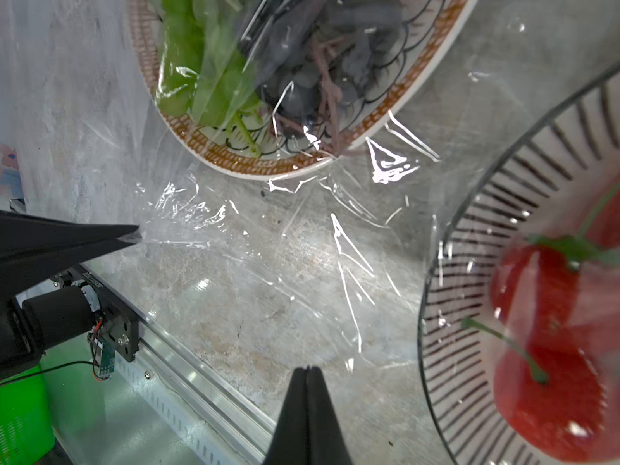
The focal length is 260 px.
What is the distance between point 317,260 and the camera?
0.581 feet

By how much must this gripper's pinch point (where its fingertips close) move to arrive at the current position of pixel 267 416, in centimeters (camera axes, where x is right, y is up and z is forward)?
(-4.0, -10.5, 14.1)

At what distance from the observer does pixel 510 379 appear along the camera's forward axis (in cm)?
10.4

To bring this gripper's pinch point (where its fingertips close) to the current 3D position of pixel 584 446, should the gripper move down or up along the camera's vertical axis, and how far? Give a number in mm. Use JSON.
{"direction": "down", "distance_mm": 19}

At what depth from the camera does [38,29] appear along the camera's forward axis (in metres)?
0.312

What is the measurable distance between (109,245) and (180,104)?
0.087m

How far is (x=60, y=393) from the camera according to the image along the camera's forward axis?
1.770 feet

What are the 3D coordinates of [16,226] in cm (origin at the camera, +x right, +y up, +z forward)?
(-13.3, 0.2, 12.0)

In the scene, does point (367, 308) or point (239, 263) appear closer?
point (367, 308)

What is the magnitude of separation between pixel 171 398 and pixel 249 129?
1.058ft

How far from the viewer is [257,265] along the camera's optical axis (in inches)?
8.10

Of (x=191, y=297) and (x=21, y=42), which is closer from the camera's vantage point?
(x=191, y=297)

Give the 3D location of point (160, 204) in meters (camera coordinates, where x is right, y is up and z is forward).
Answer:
(-0.145, 0.025, 0.255)

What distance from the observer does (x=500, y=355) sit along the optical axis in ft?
0.349

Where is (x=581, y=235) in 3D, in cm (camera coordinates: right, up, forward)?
(9.3, -0.1, 8.7)

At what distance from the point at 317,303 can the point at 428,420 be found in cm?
9.7

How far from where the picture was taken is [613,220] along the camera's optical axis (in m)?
0.082

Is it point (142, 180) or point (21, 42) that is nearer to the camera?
point (142, 180)

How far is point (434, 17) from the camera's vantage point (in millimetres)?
108

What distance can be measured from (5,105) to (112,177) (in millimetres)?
320

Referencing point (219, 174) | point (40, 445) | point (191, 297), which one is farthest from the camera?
point (40, 445)

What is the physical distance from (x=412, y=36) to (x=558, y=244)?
0.096 m

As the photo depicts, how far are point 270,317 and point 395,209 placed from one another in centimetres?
12.7

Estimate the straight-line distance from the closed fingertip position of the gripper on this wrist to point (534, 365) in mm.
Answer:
83

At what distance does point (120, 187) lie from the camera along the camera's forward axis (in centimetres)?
28.6

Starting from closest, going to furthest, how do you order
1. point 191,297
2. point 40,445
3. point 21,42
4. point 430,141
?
point 430,141
point 191,297
point 21,42
point 40,445

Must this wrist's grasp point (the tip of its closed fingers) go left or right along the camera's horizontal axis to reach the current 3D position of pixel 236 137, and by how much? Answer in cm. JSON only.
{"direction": "left", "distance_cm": 4.4}
